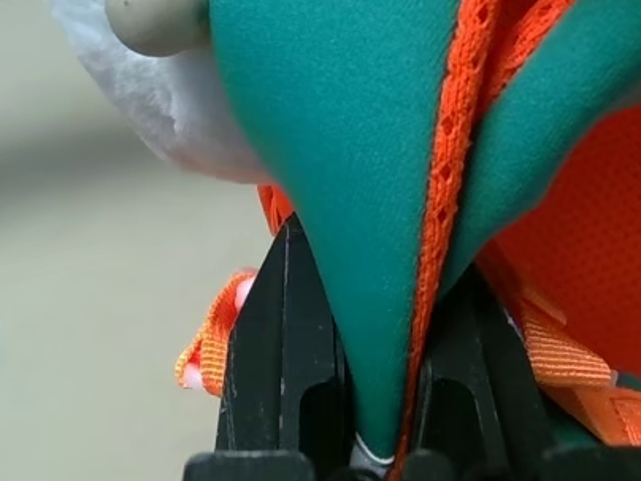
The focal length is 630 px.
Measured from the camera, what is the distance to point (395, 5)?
0.221 ft

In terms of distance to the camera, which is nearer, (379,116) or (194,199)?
(379,116)

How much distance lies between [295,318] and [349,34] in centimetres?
3.8

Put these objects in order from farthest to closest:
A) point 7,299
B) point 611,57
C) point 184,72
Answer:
point 7,299, point 184,72, point 611,57

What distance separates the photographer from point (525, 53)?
66 millimetres

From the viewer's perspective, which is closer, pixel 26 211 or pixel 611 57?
pixel 611 57

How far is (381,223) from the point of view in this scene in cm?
7.4

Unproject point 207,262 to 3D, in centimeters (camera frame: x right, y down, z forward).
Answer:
(-6.2, 1.2, 34.2)

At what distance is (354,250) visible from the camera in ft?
0.253

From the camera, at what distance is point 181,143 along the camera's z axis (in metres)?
0.113

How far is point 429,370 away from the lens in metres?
0.079

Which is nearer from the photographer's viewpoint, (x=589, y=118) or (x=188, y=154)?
(x=589, y=118)

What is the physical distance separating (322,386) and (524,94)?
41 millimetres

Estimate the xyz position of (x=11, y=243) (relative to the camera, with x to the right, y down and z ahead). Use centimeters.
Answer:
(-18.5, 0.2, 37.1)

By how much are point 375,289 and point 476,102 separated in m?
0.025

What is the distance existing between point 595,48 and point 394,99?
22mm

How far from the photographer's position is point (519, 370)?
0.259ft

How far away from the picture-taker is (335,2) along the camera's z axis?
7.0 centimetres

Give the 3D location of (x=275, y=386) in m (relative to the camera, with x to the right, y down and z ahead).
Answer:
(-0.006, 0.017, 0.077)

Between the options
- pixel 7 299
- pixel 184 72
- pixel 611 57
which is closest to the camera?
pixel 611 57

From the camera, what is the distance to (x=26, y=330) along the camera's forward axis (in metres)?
0.321

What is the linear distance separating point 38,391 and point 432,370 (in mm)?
264

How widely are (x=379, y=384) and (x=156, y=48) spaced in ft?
0.182
